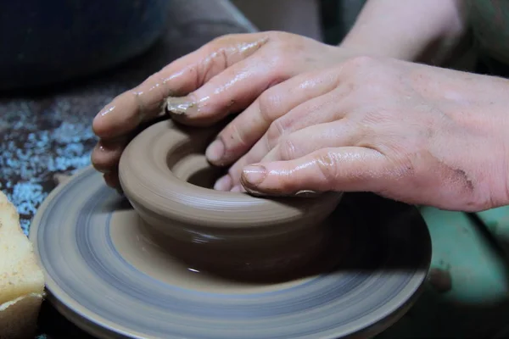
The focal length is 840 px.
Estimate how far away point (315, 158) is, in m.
0.42
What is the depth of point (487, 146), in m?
0.44
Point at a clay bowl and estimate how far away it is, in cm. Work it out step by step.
Position in the image: (215, 213)
Edge pixels: (120, 159), (319, 259)
Apparent span = √((319 - 120)² + (259 - 159)²) = 223 px
Real span ≈ 11.5 cm
Distance from the camera = focal length × real span / apparent span = 840 × 11.5 / 223 = 43.3 cm
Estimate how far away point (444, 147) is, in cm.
43.0
